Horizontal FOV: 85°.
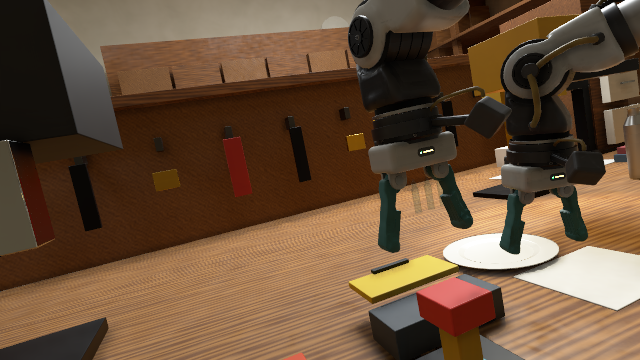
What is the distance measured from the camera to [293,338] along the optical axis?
62.5 centimetres

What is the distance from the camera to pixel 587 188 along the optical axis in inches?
48.67

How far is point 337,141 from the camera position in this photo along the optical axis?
191.9 cm

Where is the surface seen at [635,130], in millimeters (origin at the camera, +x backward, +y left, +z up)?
(-1197, -1071, 168)

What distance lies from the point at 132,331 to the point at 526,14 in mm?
2499

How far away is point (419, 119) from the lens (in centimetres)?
31.4

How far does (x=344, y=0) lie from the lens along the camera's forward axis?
458.6 centimetres

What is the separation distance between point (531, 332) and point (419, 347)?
0.542 ft

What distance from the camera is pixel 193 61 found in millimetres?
3390

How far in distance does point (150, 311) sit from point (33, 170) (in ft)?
1.830

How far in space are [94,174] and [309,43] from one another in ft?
9.232

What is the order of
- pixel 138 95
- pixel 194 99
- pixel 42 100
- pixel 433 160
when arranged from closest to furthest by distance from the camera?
1. pixel 433 160
2. pixel 42 100
3. pixel 138 95
4. pixel 194 99

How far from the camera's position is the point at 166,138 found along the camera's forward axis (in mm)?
1626

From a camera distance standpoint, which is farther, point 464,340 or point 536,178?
point 536,178

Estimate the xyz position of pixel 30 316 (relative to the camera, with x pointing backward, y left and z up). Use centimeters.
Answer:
(-103.4, 84.9, -40.0)

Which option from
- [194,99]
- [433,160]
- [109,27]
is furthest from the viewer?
[109,27]

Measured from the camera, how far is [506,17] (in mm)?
3492

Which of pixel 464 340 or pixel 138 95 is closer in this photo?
pixel 464 340

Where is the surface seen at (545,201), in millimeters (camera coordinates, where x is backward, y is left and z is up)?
(-1177, -753, -72)

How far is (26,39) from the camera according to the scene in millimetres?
441

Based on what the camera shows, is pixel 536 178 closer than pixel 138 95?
Yes

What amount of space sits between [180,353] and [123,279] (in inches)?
28.86

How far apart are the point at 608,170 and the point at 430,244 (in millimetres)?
1023
